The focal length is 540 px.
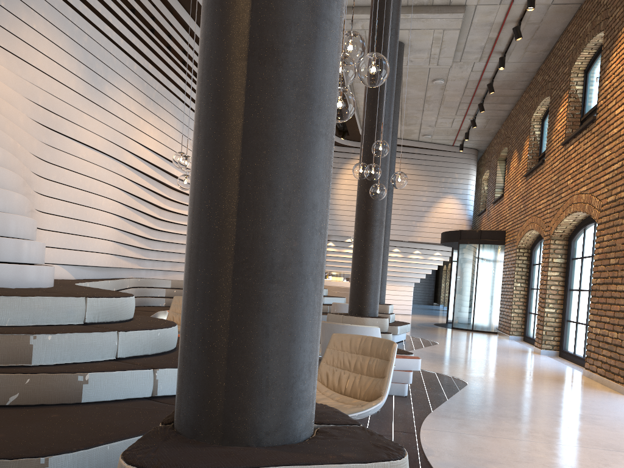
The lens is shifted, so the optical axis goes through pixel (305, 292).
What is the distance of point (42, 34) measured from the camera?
18.1 feet

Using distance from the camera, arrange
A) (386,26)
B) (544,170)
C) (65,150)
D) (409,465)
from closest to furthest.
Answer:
(409,465)
(65,150)
(386,26)
(544,170)

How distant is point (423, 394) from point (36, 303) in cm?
391

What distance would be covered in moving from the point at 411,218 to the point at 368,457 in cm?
1831

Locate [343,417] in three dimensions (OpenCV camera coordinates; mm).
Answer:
(113, 375, 1610)

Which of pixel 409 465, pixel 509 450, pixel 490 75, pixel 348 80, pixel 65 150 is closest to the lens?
pixel 348 80

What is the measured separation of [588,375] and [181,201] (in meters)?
7.26

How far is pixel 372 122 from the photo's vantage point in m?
6.52

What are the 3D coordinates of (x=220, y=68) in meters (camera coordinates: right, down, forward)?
(-0.20, -0.54, 1.29)

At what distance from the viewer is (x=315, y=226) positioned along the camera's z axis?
134cm

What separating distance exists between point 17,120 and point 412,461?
466 centimetres

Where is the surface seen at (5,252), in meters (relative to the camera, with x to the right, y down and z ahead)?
(-2.09, -0.28, 3.74)

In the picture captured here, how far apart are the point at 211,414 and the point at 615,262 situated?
23.4 ft

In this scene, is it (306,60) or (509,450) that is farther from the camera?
(509,450)

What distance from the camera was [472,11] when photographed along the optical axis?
31.9 ft

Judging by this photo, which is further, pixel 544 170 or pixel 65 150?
pixel 544 170

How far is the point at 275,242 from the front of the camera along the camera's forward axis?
4.19ft

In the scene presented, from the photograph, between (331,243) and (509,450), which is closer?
(509,450)

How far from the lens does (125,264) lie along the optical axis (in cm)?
840

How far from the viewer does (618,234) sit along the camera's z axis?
6.94 m

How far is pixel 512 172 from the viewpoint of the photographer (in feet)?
46.0

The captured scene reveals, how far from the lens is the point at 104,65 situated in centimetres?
666

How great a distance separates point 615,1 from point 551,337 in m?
5.55
